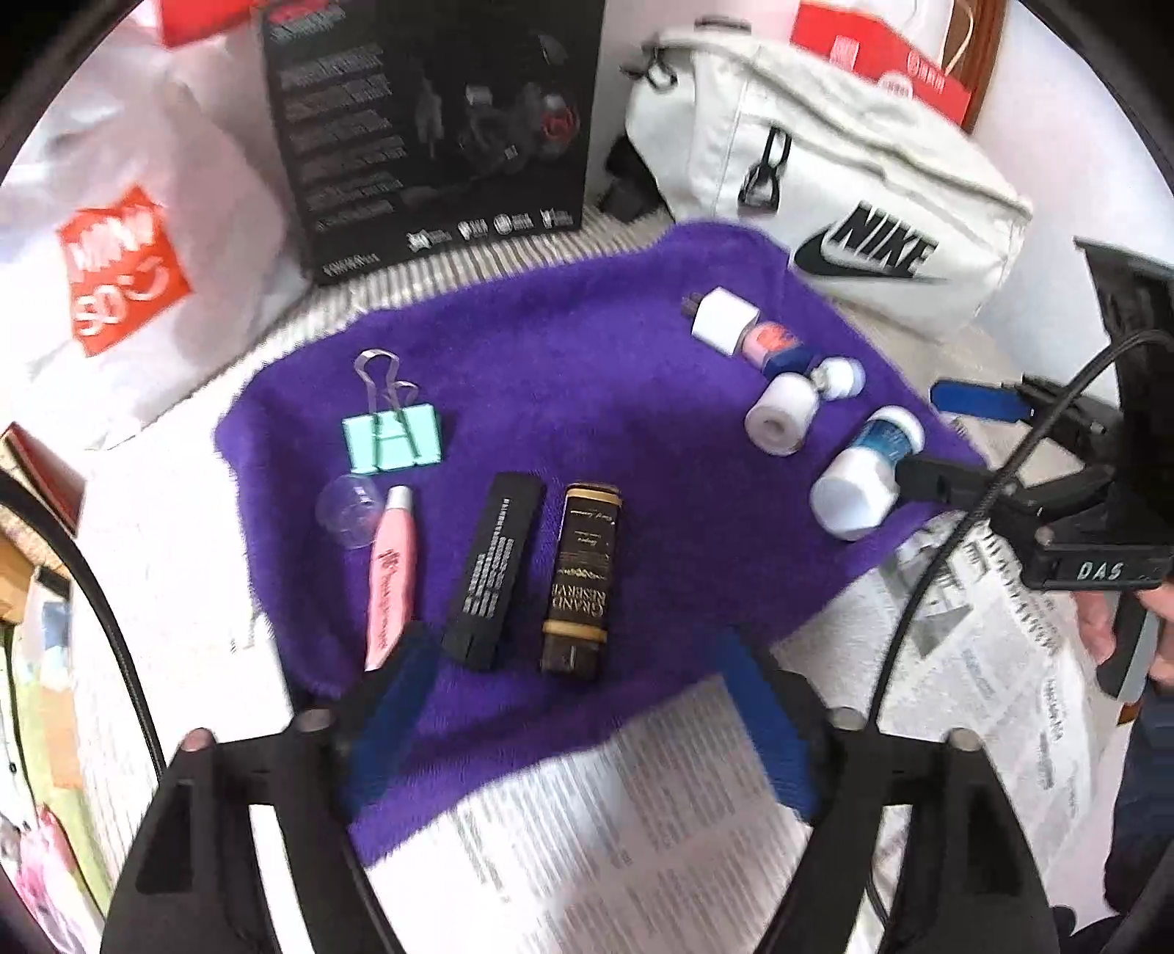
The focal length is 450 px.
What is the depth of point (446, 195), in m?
0.243
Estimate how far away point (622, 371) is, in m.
0.229
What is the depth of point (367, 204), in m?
0.224
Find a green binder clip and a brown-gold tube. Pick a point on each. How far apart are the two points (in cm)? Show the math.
Green binder clip: pixel (397, 439), depth ≈ 18.5 cm
Brown-gold tube: pixel (585, 564), depth ≈ 16.7 cm
Gap across the image ≈ 9.7 cm
Depth gap = 18.5 − 16.7 = 1.8 cm
Total distance = √(gap across the image² + depth gap²) = √(9.7² + 1.8²) = 9.9 cm
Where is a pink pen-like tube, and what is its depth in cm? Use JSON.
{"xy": [393, 555], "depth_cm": 16.1}
